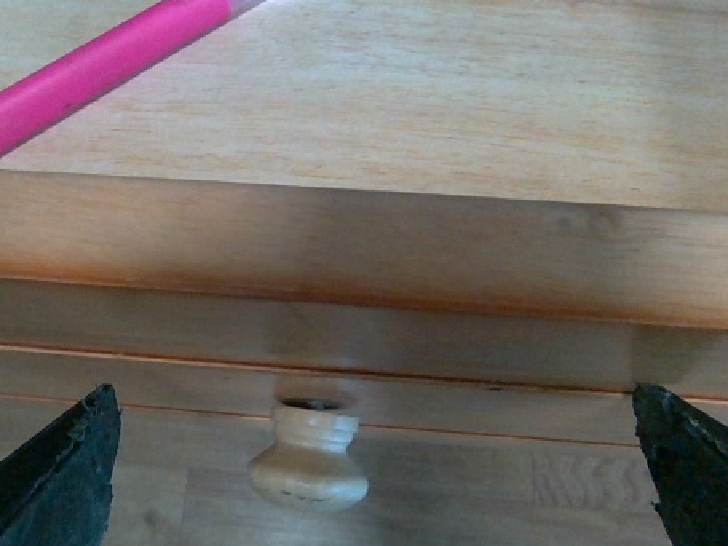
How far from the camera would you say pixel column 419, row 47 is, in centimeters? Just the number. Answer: 20.3
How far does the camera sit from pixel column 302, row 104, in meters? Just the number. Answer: 0.194
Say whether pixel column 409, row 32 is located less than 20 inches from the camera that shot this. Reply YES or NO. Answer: YES
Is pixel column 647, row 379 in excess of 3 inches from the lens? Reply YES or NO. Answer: YES
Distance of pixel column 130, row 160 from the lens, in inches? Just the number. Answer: 7.3
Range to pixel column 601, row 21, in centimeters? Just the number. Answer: 21.0
